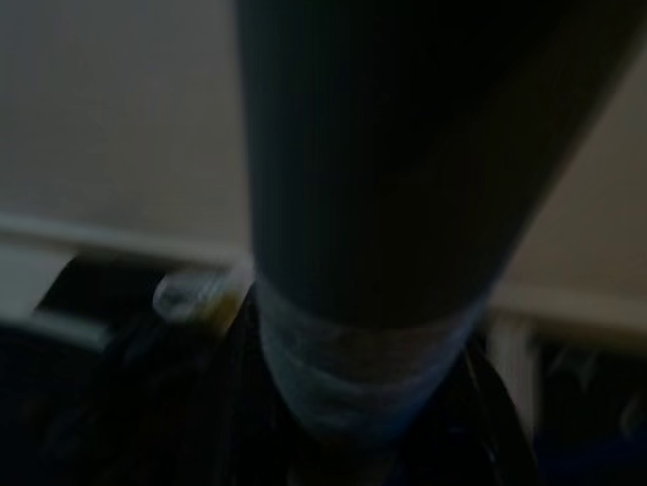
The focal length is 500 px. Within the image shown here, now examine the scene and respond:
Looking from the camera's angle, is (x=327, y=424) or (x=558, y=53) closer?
(x=558, y=53)

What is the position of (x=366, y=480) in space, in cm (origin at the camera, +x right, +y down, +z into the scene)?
(0.7, 3.7, 7.8)

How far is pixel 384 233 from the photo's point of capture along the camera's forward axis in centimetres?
5.4

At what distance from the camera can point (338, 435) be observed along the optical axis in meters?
0.068

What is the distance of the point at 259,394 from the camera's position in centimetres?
6.5

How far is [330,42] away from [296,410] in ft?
0.154

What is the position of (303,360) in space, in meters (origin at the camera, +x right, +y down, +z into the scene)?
(-0.003, 0.015, 0.063)

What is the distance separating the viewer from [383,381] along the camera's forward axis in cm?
6.3

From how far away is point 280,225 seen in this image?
2.36 inches

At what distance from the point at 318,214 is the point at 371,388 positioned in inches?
0.92

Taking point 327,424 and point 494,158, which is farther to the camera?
point 327,424

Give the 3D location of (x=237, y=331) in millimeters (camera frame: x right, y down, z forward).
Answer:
(-13, 14, 77)

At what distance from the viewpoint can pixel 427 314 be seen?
0.200ft

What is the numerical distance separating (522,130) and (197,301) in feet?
2.641

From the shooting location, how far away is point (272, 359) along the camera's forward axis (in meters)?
0.067

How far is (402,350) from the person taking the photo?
63mm

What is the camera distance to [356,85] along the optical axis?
4.6cm

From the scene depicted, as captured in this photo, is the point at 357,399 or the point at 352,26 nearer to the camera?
the point at 352,26

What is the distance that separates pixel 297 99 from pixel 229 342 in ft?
0.137
